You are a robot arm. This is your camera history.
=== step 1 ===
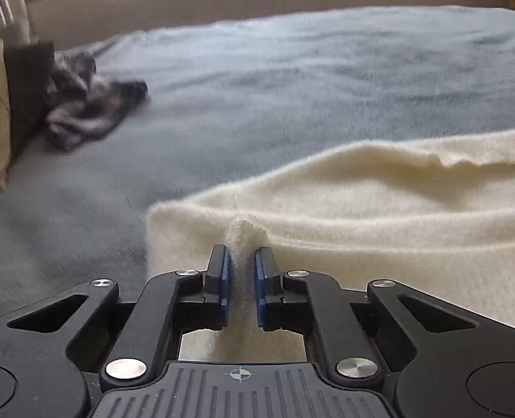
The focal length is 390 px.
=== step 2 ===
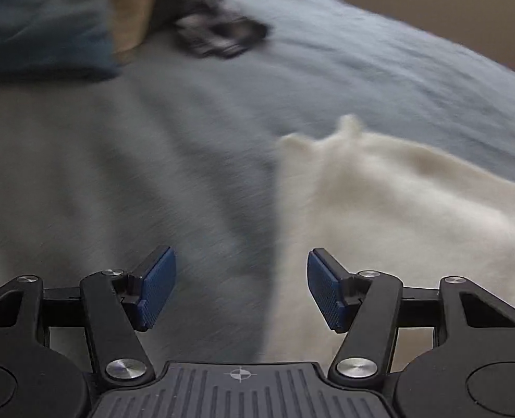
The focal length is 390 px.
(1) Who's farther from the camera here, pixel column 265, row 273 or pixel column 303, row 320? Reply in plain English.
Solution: The farther one is pixel column 265, row 273.
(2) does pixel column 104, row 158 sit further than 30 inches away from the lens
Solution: no
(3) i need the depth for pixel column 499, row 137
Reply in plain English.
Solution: Roughly 20.4 inches.
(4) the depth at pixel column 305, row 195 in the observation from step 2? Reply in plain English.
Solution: 10.5 inches from the camera.
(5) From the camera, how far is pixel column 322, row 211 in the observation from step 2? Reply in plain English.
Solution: Approximately 10.1 inches.
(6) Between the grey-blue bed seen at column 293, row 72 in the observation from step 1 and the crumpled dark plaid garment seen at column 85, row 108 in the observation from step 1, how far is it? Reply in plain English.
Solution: It comes to 11.0 inches.
